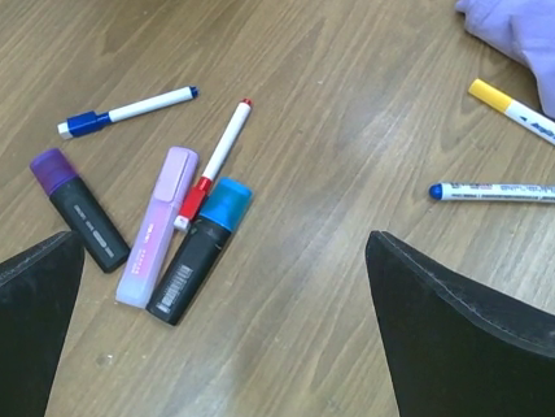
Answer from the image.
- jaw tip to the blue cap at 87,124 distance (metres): 0.28
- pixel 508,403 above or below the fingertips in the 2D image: below
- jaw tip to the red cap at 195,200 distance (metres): 0.21
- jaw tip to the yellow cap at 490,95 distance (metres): 0.30
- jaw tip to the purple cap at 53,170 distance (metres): 0.27
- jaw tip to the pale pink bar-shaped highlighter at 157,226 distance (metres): 0.21
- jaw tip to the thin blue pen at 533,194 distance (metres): 0.28
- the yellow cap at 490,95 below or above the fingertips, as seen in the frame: above
